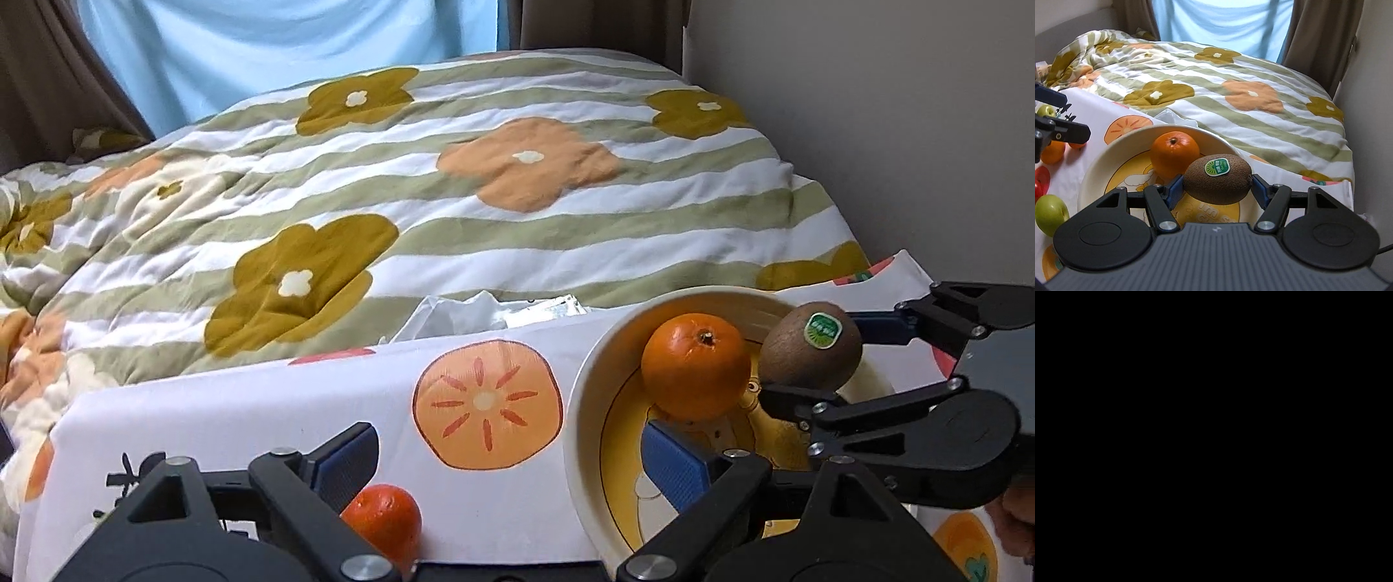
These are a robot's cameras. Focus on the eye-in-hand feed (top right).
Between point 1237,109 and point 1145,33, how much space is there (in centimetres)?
142.2

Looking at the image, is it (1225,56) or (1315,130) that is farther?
(1225,56)

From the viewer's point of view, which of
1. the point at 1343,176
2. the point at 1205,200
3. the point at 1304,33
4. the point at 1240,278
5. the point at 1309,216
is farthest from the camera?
the point at 1304,33

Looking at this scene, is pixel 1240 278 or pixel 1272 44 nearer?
pixel 1240 278

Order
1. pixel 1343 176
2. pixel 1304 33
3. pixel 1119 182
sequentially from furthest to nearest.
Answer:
pixel 1304 33 → pixel 1343 176 → pixel 1119 182

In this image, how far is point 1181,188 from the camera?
0.127 metres

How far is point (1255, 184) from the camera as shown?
0.118m

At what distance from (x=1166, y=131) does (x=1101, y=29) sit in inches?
65.17

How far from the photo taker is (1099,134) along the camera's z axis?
235mm

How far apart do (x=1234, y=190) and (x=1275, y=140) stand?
44.2 centimetres

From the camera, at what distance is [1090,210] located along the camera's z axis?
5.4 cm

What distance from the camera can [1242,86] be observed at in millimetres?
738

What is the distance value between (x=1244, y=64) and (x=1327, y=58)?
27.06 inches

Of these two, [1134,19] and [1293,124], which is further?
[1134,19]

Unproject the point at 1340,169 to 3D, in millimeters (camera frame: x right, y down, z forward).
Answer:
(409, 107, 426)

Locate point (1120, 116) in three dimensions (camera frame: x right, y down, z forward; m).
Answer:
(-0.177, -0.040, 0.272)

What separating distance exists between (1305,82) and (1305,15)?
508 millimetres

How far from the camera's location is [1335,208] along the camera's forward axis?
58 mm

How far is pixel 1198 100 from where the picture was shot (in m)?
0.626

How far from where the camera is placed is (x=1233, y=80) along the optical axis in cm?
77.7

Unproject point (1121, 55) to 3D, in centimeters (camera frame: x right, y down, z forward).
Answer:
(-64.8, -56.0, 90.9)

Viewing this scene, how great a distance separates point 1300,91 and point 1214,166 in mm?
873

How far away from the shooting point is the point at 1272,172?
0.743 ft
